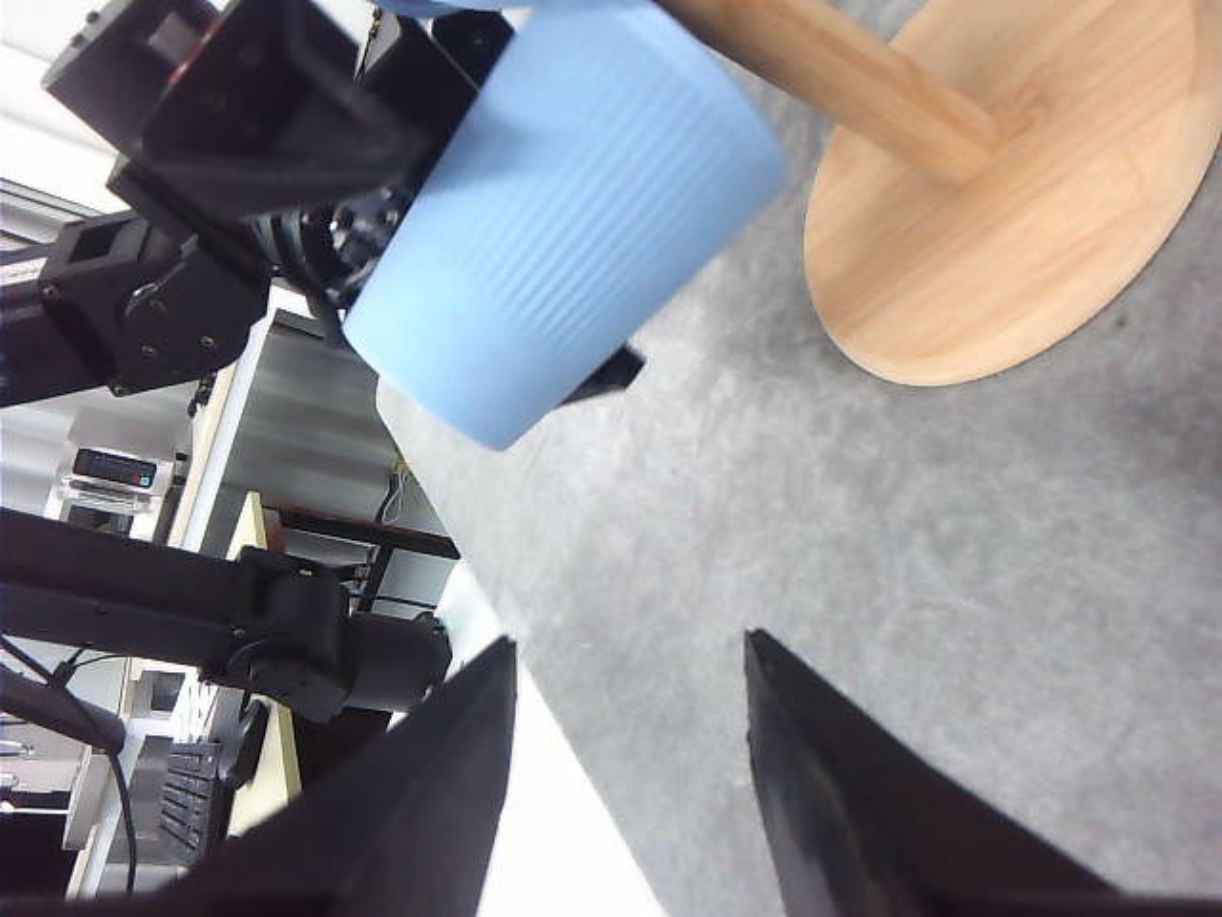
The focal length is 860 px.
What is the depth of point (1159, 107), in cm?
22.8
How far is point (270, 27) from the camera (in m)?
0.186
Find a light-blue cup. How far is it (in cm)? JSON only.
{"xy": [608, 157], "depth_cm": 18.5}
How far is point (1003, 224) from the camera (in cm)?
26.1
